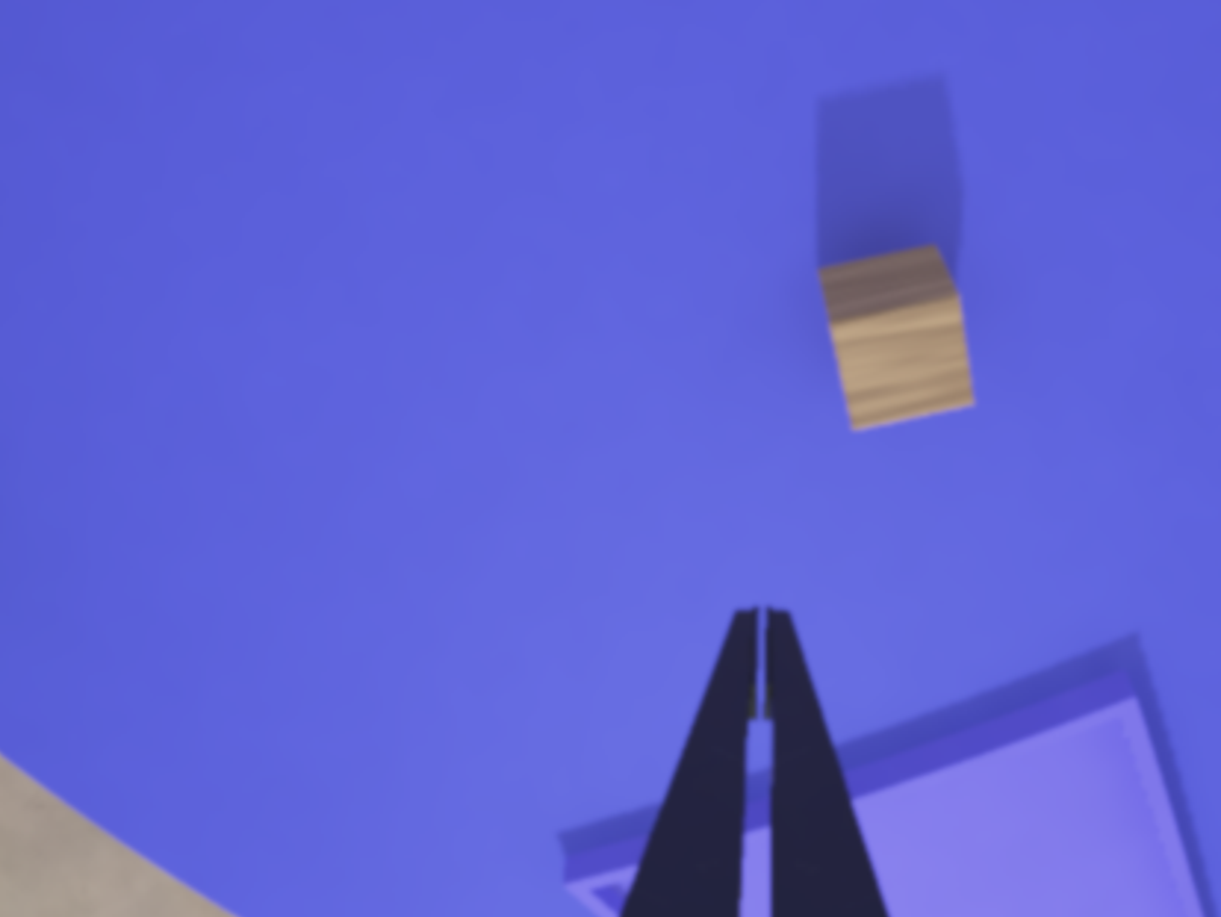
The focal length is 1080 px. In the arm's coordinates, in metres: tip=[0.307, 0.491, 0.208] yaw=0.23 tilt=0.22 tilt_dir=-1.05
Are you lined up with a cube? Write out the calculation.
Cube: pixel (898, 337)
Spot straight below the gripper: (739, 287)
Offset right in the image ≈ 0.032 m
Offset up in the image ≈ 0.002 m
Image right, in the arm's axes = (cos(yaw), sin(yaw)) = (cos(0.23), sin(0.23)) = (0.974, 0.228)
Image up, in the arm's axes = (-sin(yaw), cos(yaw)) = (-0.228, 0.974)
Move = offset right · image right + offset up · image up = 0.032 · (0.974, 0.228) + 0.002 · (-0.228, 0.974) = (0.031, 0.009) m
New position = tip + move = (0.307, 0.491) + (0.031, 0.009) = (0.338, 0.500) m
Distance to move = √(0.031² + 0.009²) = 0.032 m
Lined up (within 0.02 m)? 0.032 ≥ 0.02, so no
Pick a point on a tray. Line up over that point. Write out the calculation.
Tray: pixel (1001, 883)
Spot straight below the gripper: (739, 287)
Offset right in the image ≈ 0.102 m
Offset up in the image ≈ -0.245 m
Image right, in the arm's axes = (cos(yaw), sin(yaw)) = (cos(0.23), sin(0.23)) = (0.974, 0.228)
Image up, in the arm's axes = (-sin(yaw), cos(yaw)) = (-0.228, 0.974)
Move = offset right · image right + offset up · image up = 0.102 · (0.974, 0.228) + (-0.245) · (-0.228, 0.974) = (0.155, -0.215) m
New position = tip + move = (0.307, 0.491) + (0.155, -0.215) = (0.462, 0.276) m
Distance to move = √(0.155² + (-0.215)²) = 0.265 m
Lined up to begin with (within 0.02 m)? 0.265 ≥ 0.02, so no
